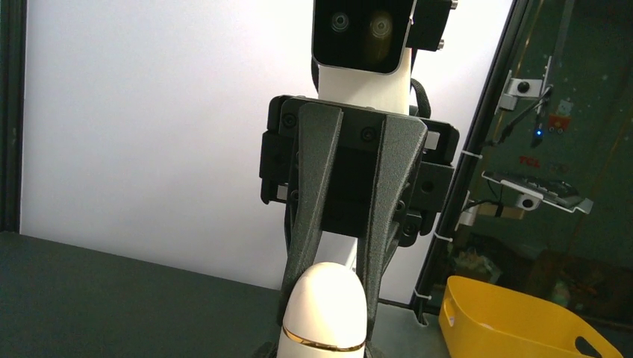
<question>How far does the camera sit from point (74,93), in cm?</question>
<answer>70.0 centimetres</answer>
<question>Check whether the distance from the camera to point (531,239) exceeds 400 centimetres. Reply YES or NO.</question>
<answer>NO</answer>
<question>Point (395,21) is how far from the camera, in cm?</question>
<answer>14.4 centimetres</answer>
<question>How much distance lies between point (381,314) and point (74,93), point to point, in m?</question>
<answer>0.854 metres</answer>
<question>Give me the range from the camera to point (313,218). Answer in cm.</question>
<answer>13.0 centimetres</answer>
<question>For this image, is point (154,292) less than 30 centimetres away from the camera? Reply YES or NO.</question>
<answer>NO</answer>
